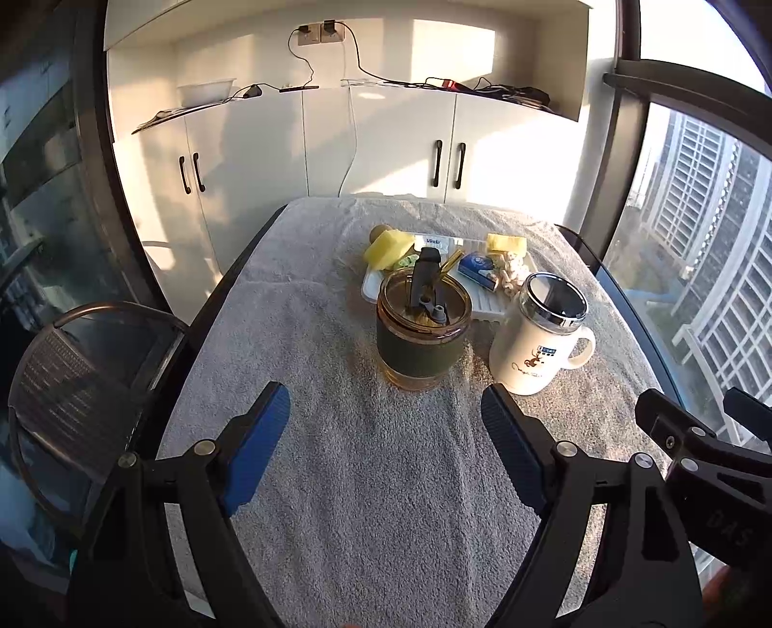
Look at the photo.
> To head to the yellow sponge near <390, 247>, should the grey towel near <387, 513> move down or up in the image?
up
> the spot where the metal lid near <553, 304> is: what camera-relative move (left/right, up/down, forward/back) gets the grey towel near <387, 513> there?
16.3 cm right, 18.3 cm up, 4.2 cm forward
> which direction does the yellow sponge need to be dragged to reach the metal lid, right or left?
right
> Destination is the metal lid. Moving the yellow sponge there: closer to the camera or farther from the camera?
closer
> Does the yellow sponge have a width above 9 cm?
nope
